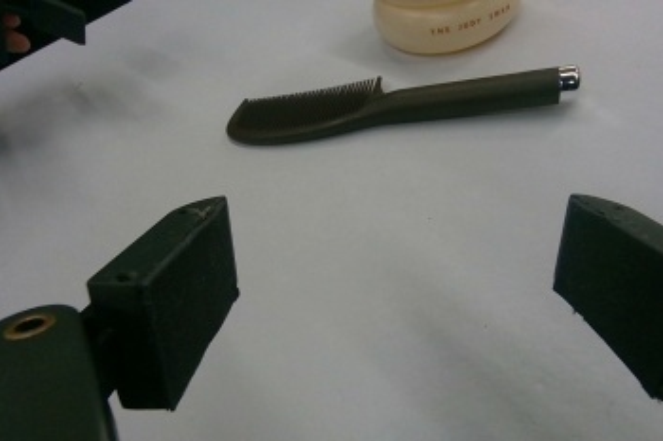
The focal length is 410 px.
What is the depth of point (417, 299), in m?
0.170
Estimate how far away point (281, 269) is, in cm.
19.8
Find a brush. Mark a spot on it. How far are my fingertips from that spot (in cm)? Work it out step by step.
Where the fingertips would meet: at (399, 251), depth ≈ 11.2 cm
Brush: at (391, 103), depth ≈ 23.8 cm
Forward = object depth - fingertip depth = 23.8 - 11.2 = 12.6 cm
Right of the fingertips ≈ 0.5 cm
Down from the fingertips ≈ -7.8 cm
Straight-line distance = √(forward² + right² + down²) = √(12.6² + 0.5² + (-7.8)²) = 14.8 cm
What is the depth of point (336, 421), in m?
0.148
